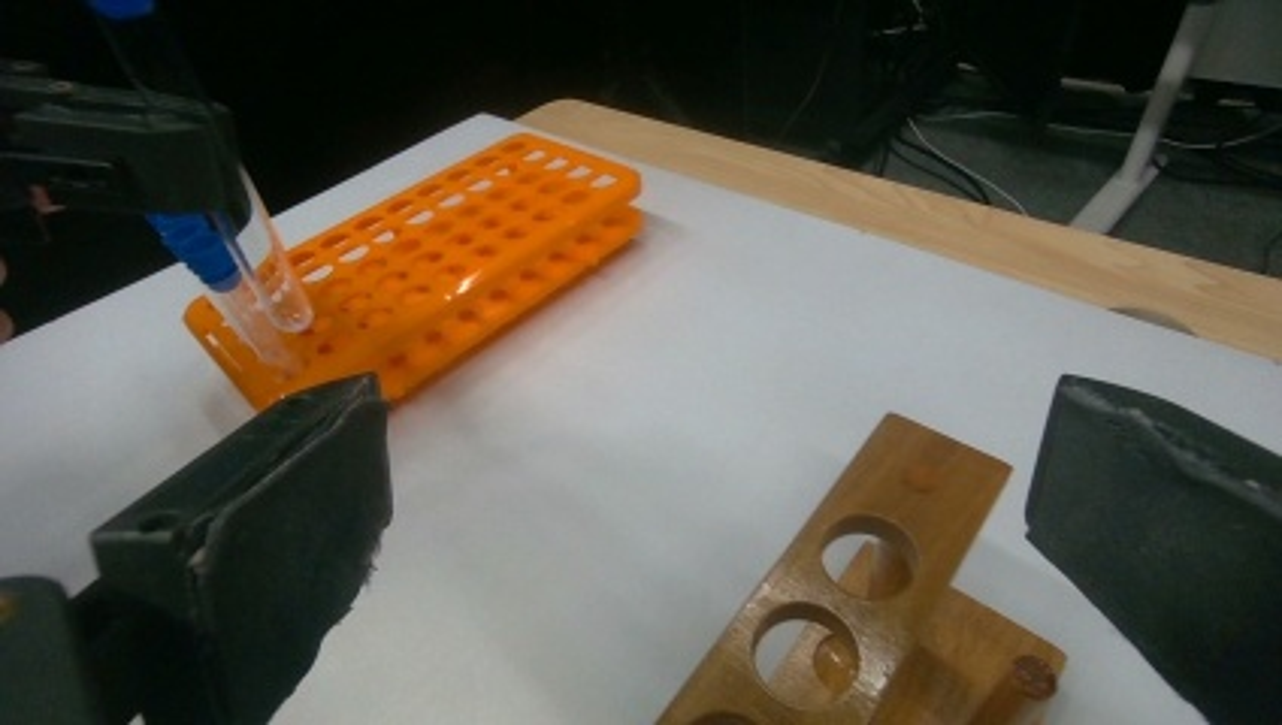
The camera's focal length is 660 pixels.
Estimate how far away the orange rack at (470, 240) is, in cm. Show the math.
True size ≈ 24.3 cm
Opposite edges: (232, 386), (634, 170)
Size in the image = √((634 − 232)² + (386 − 170)²) = 456 px
Depth = focal length × true size / size in the image = 660 × 24.3 / 456 = 35.2 cm
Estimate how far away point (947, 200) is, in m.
0.451
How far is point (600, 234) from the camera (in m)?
0.397
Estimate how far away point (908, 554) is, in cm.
16.0
